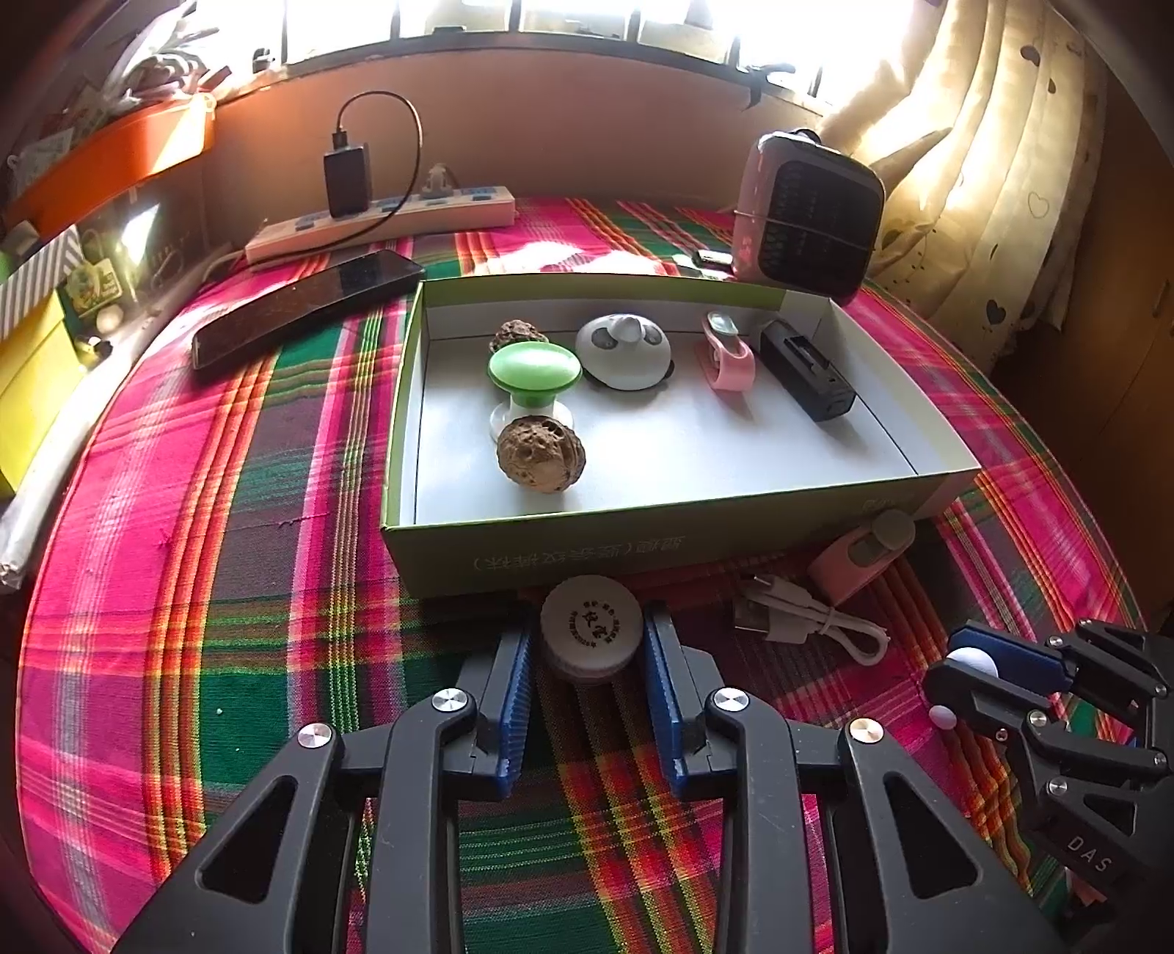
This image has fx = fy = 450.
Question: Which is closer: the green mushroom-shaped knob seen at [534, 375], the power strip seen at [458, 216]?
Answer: the green mushroom-shaped knob

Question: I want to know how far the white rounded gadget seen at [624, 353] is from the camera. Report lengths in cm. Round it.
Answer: 19 cm

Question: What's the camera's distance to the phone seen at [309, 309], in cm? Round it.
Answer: 22 cm

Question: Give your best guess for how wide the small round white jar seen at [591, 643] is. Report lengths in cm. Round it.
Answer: 3 cm

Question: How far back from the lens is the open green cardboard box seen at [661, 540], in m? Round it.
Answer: 0.13 m

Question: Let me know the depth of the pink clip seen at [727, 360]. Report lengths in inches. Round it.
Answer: 8 in

